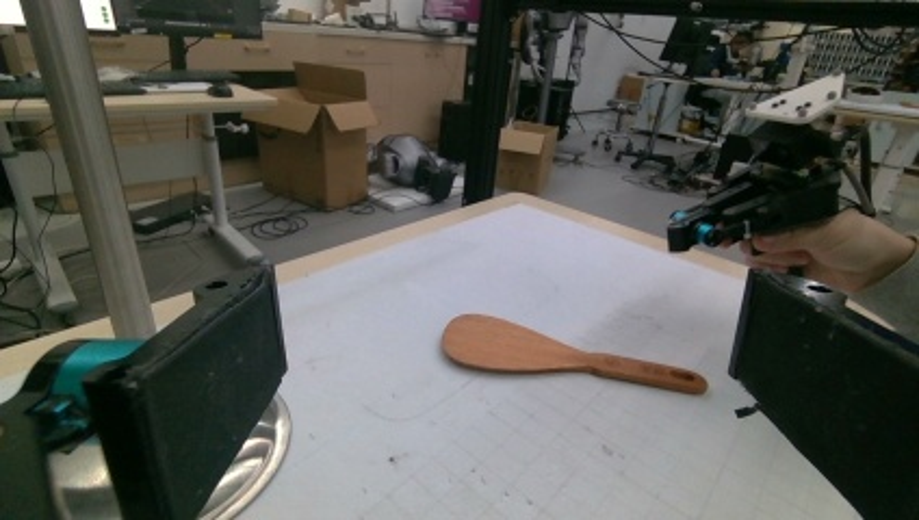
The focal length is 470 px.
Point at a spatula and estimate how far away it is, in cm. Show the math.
Pixel: (488, 343)
Edge pixels: (443, 336), (689, 371)
Span in pixels = √((689 - 443)² + (371 - 336)²) = 248 px
True span ≈ 21.4 cm
Distance = focal length · true span / span in pixels = 470 · 21.4 / 248 = 40.6 cm
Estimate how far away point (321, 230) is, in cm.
207.0
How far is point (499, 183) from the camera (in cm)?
295.0
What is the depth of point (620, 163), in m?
4.059
